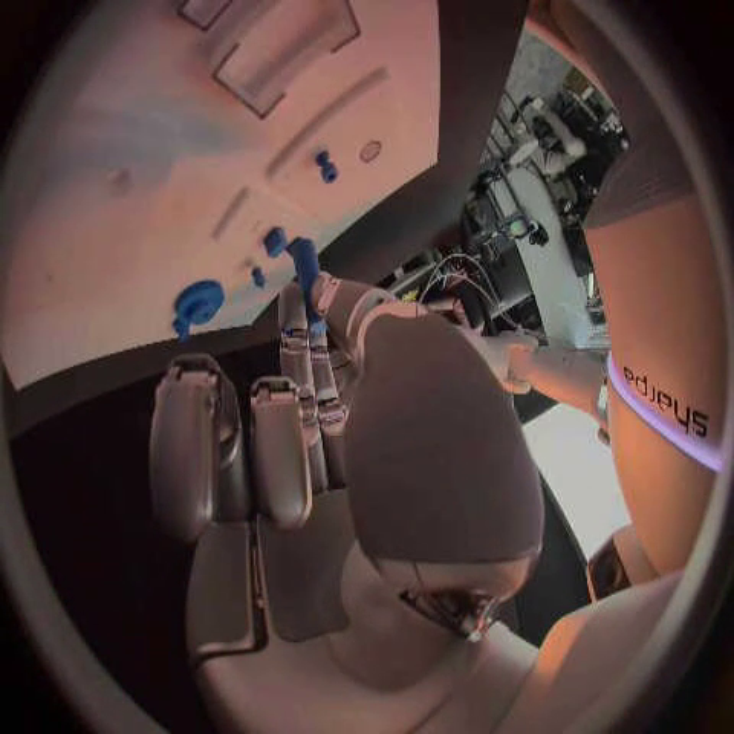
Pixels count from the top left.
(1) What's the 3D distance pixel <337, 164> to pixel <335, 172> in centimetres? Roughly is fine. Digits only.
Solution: 3
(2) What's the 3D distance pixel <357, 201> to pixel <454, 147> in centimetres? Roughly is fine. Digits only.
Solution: 15
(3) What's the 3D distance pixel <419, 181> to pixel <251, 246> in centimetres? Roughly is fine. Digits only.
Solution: 24
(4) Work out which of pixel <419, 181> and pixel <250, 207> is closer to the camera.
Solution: pixel <250, 207>
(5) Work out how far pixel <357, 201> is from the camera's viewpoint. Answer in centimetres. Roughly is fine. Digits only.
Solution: 23
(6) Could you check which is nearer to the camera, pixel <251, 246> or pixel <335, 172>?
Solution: pixel <335, 172>
